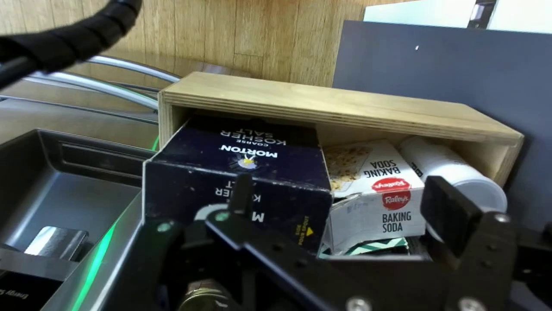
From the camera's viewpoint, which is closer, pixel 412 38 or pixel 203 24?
pixel 412 38

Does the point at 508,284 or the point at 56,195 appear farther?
the point at 56,195

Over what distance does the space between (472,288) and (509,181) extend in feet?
0.962

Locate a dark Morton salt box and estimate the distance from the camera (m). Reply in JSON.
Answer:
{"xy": [242, 164], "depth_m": 0.237}

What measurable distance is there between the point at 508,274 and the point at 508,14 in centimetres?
55.8

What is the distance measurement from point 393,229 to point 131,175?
504 mm

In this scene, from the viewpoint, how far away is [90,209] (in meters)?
0.569

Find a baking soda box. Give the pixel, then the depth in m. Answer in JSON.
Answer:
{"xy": [379, 194], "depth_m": 0.274}

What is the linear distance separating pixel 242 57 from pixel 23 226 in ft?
3.734

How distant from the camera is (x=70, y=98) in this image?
74.5cm

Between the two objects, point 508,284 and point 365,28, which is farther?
point 365,28

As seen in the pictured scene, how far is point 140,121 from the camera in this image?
27.73 inches

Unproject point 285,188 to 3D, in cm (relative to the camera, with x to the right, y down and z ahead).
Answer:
(0.5, 2.2, 21.7)

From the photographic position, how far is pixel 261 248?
0.302ft

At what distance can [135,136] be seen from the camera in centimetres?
63.3

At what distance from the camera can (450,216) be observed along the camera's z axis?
13.5 cm

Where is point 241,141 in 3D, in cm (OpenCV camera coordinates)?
(-3.3, -1.3, 27.9)

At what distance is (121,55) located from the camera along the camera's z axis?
143.5 cm

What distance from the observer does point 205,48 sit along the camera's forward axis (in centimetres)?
146.2

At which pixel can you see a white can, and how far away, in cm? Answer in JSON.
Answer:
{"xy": [457, 172], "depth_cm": 28.4}
